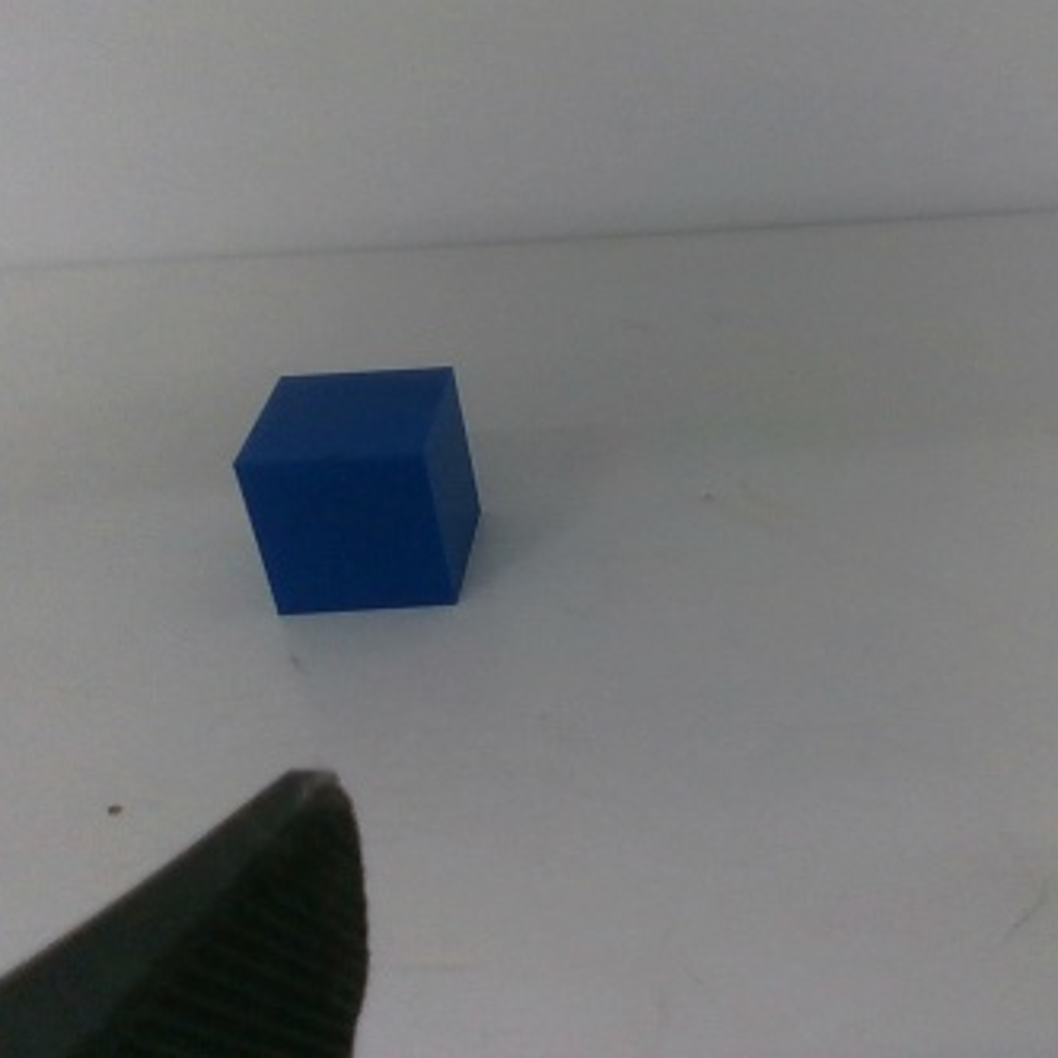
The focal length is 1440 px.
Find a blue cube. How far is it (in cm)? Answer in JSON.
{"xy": [352, 466], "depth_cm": 38.2}
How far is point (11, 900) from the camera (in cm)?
32.0
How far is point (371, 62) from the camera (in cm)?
61.5
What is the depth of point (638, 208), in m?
0.647
